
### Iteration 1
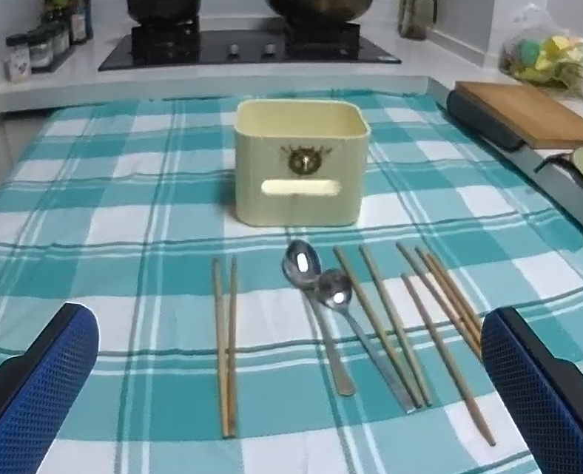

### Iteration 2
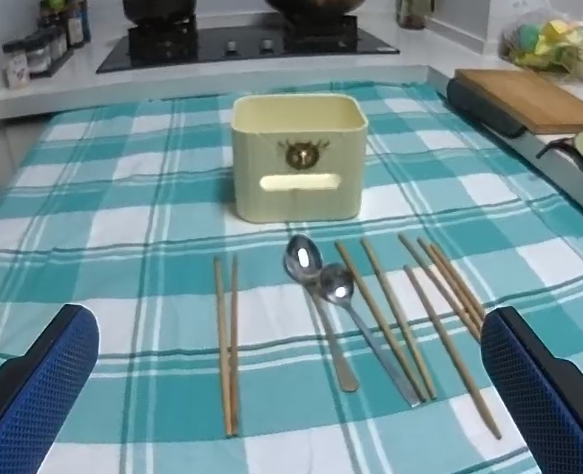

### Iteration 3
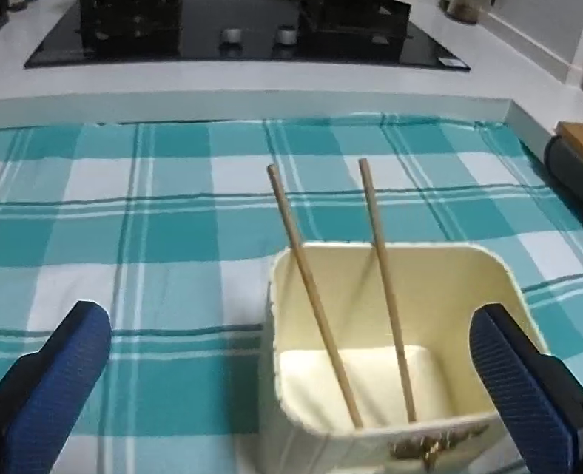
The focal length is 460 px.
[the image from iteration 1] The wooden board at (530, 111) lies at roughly 0.76 m from the camera.
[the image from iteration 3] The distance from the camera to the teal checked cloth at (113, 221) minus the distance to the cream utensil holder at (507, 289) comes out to 0.17 m.
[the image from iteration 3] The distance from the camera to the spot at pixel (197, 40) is 0.68 m.
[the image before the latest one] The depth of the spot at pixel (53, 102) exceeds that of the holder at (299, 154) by 0.35 m.
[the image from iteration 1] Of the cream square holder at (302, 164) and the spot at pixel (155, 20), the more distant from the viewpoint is the spot at pixel (155, 20).
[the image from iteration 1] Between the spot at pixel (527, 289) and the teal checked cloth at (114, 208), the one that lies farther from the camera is the teal checked cloth at (114, 208).
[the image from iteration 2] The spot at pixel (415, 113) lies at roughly 0.87 m from the camera.
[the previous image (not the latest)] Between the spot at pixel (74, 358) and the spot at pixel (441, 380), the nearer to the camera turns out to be the spot at pixel (74, 358).
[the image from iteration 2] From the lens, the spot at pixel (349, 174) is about 0.54 m away.
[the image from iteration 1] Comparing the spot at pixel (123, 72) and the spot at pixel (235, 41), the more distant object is the spot at pixel (235, 41).
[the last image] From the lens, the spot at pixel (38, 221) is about 0.43 m away.
